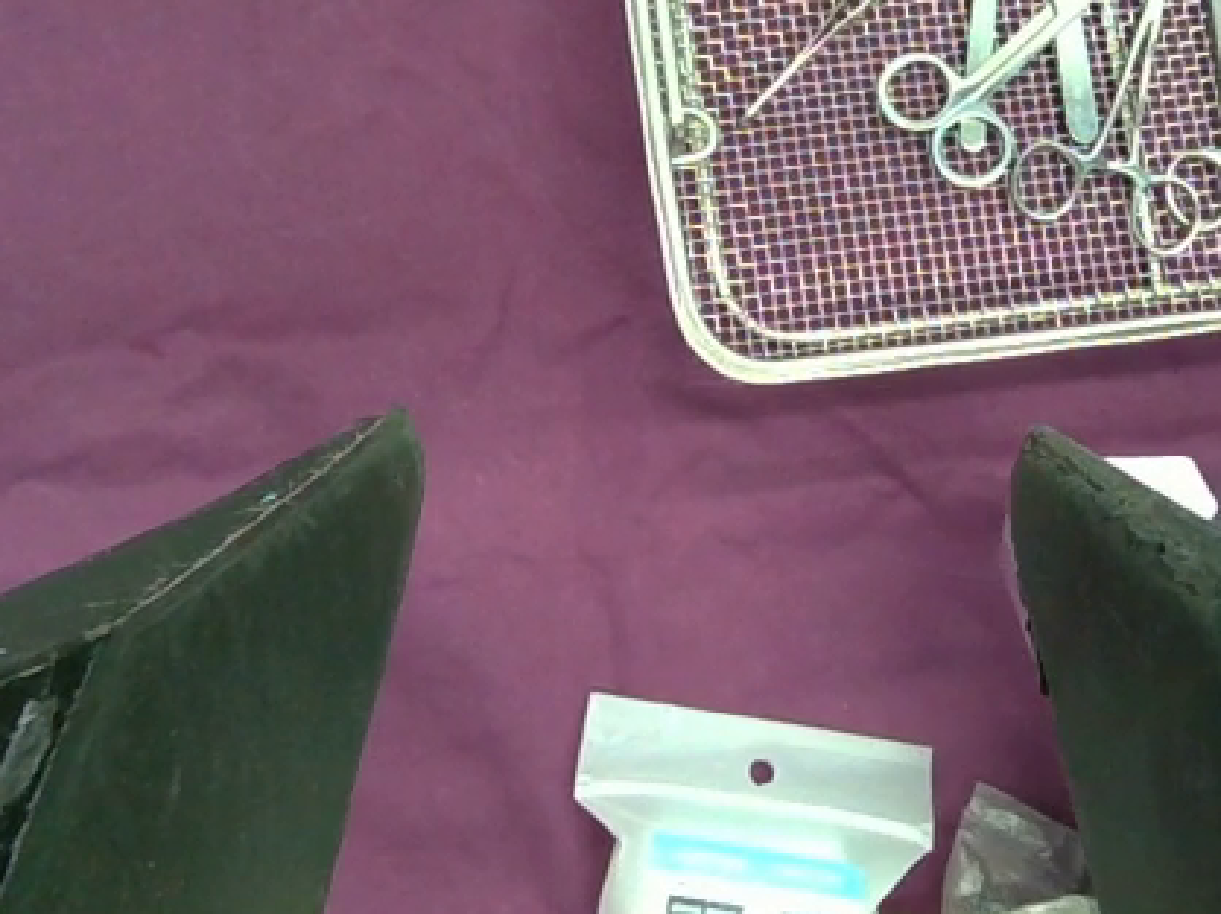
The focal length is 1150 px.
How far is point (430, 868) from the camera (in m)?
0.35
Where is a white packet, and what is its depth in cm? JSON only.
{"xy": [763, 833], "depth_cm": 33.4}
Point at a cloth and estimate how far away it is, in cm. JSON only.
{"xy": [226, 109], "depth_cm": 38.4}
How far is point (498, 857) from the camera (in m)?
0.35
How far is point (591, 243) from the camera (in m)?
0.38
